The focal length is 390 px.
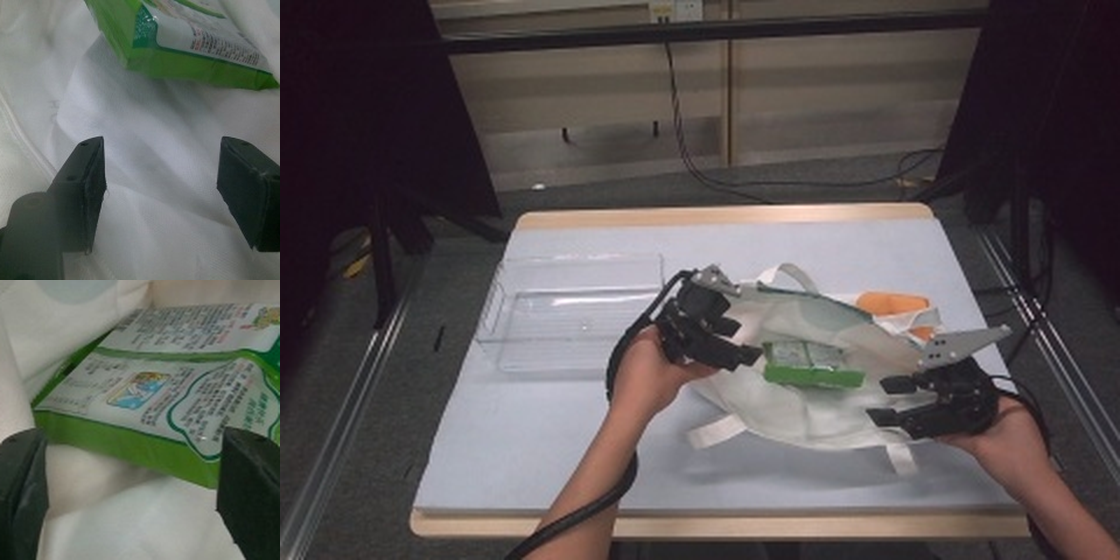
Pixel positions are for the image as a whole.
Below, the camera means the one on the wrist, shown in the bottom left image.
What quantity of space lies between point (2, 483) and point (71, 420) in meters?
0.114

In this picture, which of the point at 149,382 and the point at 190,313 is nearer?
the point at 149,382

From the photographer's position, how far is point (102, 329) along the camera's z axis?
23.3cm

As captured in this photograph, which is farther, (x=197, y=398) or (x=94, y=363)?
(x=94, y=363)

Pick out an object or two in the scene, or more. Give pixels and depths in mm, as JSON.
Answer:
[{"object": "packet", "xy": [183, 410], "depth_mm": 156}]

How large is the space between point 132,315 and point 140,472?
3.92 inches

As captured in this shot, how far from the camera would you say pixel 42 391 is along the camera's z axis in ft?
0.732

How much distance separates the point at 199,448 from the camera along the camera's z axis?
0.473 ft

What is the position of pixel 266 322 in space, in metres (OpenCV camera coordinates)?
(0.055, -0.043, 0.180)

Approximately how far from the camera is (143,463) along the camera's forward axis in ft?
0.537

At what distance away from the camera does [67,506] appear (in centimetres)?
18.2

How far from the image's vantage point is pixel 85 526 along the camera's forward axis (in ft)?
0.546

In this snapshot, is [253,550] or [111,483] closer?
[253,550]

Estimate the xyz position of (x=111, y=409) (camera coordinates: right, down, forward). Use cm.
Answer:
(-1.3, -0.5, 17.4)

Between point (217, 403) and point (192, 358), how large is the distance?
0.127ft

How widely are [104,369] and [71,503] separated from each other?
0.071 metres

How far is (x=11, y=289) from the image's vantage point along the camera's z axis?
0.597 ft

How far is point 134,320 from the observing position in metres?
0.234
